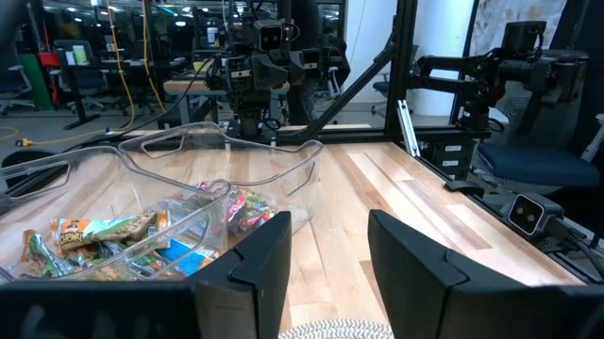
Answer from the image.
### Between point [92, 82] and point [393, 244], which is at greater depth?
point [92, 82]

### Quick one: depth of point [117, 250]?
0.32 meters

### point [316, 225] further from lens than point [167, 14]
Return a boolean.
false

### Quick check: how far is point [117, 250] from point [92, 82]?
4.47 meters

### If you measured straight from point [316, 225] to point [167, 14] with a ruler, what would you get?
3.93 meters

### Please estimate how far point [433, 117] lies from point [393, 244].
3.90 meters

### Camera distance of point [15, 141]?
3.12 meters

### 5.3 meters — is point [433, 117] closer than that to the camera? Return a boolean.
true

